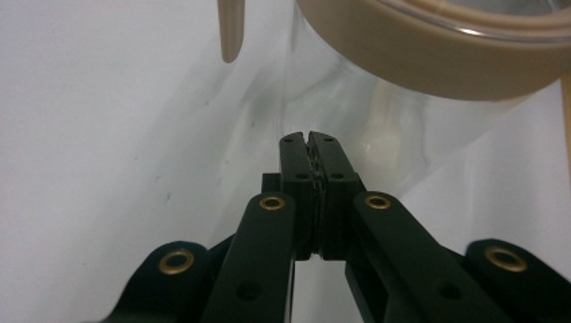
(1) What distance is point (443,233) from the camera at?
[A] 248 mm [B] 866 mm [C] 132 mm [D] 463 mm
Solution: [C] 132 mm
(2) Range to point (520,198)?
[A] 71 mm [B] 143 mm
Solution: [B] 143 mm
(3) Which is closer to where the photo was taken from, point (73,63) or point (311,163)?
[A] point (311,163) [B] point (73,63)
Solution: [A] point (311,163)
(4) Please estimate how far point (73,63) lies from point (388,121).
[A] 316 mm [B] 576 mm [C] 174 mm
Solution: [C] 174 mm
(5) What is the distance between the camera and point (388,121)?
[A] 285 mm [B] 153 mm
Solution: [B] 153 mm
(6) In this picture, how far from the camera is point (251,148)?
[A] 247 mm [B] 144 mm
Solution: [B] 144 mm
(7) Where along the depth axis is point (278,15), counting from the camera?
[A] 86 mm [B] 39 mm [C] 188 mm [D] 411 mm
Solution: [C] 188 mm
